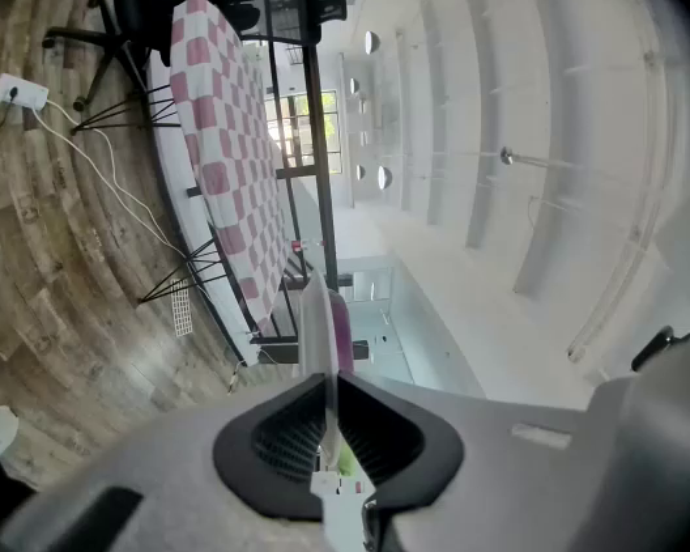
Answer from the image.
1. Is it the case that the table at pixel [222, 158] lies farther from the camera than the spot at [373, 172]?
No.
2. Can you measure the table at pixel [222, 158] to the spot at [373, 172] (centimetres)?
705.1 cm.
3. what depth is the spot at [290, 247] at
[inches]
49.7 in.
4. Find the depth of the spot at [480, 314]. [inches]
115.8 in.
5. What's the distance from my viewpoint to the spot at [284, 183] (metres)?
1.178 m.
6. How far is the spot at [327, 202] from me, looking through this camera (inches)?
48.0 in.
